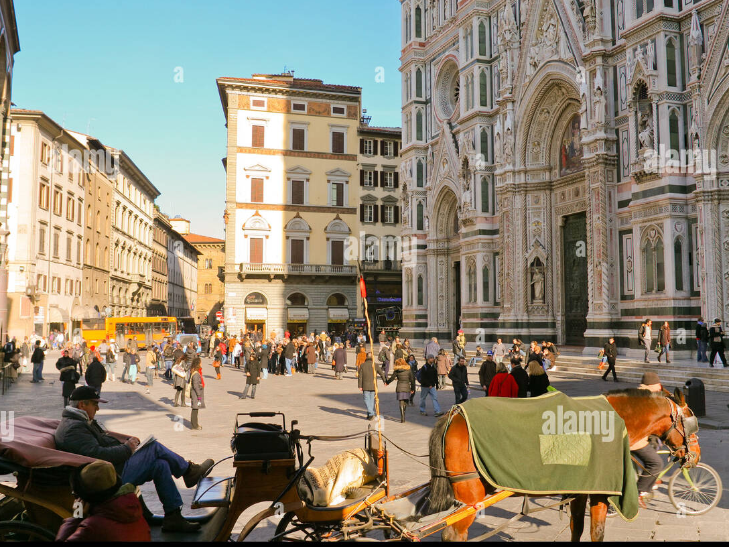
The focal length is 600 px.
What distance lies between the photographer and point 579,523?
5559 millimetres

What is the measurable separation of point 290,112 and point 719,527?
48.8m

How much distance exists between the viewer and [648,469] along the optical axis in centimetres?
612

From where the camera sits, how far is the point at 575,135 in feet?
88.5

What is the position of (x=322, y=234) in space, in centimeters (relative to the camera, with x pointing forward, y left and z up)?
(5191, 357, 330)

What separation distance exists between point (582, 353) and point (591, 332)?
3.27ft

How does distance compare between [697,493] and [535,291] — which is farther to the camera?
[535,291]

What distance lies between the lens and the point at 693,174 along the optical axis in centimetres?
2013

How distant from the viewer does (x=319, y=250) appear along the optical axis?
51621mm

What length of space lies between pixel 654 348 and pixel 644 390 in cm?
1648

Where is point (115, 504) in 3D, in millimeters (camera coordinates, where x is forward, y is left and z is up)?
(3761, 1540, -1430)

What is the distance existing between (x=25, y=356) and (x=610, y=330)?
93.6ft

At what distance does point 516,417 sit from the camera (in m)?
5.08

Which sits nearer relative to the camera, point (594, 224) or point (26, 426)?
point (26, 426)

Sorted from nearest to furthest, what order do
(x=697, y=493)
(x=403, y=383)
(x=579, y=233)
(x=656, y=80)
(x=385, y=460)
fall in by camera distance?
(x=385, y=460) < (x=697, y=493) < (x=403, y=383) < (x=656, y=80) < (x=579, y=233)

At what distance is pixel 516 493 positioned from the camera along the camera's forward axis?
5084 mm

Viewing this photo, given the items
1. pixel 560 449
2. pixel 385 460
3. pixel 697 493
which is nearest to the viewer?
pixel 560 449

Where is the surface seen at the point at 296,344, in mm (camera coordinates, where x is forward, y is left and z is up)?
(31014, 3479, -3631)

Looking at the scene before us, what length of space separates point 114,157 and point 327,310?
89.0ft

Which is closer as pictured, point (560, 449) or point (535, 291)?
point (560, 449)

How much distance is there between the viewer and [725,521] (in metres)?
6.72

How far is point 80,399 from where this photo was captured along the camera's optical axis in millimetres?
5668

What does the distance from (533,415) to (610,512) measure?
2.75 meters
